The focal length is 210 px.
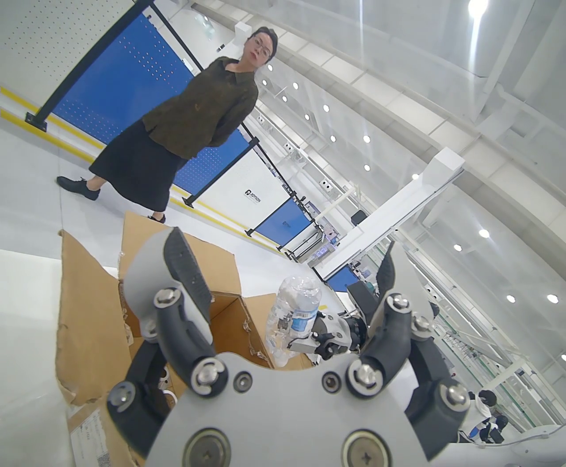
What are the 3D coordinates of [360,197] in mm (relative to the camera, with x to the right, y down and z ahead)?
(2278, -1138, 6653)

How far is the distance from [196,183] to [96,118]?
104.6cm

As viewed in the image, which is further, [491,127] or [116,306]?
[491,127]

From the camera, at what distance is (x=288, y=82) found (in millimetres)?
6782

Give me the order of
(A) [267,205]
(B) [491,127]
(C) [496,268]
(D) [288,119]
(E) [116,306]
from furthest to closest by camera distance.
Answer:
(D) [288,119], (C) [496,268], (B) [491,127], (A) [267,205], (E) [116,306]

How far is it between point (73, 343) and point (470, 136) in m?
7.094

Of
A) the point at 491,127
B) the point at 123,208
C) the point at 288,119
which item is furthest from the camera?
the point at 288,119

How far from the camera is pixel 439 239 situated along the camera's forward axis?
21.565 ft

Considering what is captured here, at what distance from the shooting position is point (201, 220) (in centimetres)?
263.6

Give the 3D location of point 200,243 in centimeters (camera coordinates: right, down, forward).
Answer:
(-20.2, 2.1, 48.4)

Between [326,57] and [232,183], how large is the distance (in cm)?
590.7

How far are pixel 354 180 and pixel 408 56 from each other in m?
3.320

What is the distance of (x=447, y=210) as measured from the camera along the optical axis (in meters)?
6.047

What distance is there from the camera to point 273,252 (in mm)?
4598

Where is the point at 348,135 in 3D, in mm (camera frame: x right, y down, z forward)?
(1841, -3024, 6401)

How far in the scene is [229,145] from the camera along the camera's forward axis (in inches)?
90.47

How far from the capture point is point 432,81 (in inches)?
185.05

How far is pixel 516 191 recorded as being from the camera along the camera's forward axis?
440.0 centimetres

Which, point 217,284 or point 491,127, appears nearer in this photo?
point 217,284

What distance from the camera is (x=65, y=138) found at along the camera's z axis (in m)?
1.432

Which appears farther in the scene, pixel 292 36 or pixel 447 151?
pixel 292 36

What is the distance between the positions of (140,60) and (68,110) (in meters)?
0.628

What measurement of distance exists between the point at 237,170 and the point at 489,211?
260.73 inches
